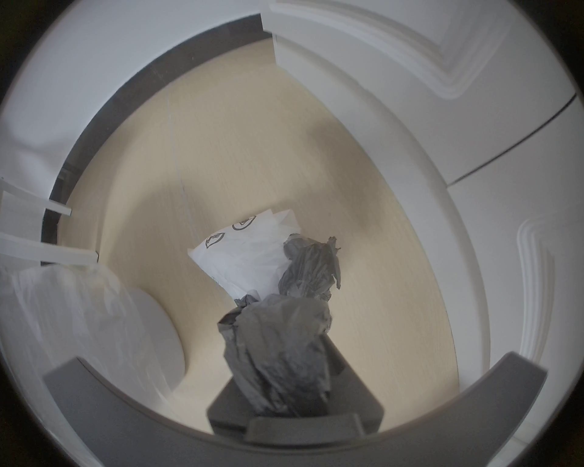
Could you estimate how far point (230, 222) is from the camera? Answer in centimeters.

18.6 cm.

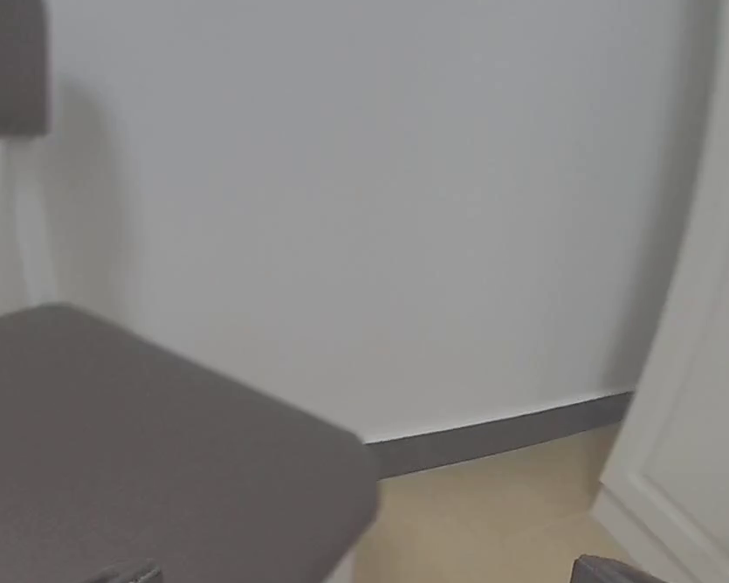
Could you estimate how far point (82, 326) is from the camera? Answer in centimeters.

33.4 cm.

